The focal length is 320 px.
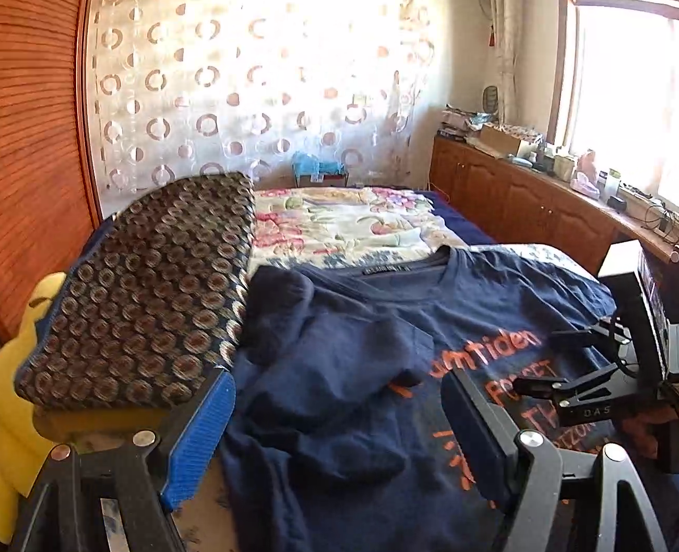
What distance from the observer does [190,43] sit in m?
1.385

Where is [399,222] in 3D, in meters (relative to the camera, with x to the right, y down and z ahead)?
(0.230, -0.206, 1.221)

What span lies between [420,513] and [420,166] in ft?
7.752

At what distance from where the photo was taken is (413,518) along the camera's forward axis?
14.5 cm

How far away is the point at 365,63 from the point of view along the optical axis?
175.0 centimetres

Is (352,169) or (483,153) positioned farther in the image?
(352,169)

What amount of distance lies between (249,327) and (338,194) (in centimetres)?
122.9

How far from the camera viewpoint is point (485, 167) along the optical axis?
5.685ft

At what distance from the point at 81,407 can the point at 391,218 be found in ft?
3.961

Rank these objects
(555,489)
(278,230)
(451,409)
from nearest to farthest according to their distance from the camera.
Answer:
(555,489) < (451,409) < (278,230)

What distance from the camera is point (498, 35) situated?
1594 mm

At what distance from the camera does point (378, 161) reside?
213.3 cm

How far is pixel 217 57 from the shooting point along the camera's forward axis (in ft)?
4.903

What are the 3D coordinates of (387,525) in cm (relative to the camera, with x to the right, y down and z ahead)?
(2.8, 14.2, 14.3)

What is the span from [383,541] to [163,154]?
7.026 feet

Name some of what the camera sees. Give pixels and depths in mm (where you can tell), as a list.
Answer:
- slatted wooden wall [4,149]
- floral quilt [345,216]: 1231 mm
- dark patterned pillow [151,295]: 212 mm
- yellow cushion [4,395]
- folded sleeve [323,338]: 247 mm
- cluttered wooden cabinet [526,201]: 1469 mm

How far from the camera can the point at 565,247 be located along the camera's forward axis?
1.267m

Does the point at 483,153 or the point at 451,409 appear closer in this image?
the point at 451,409
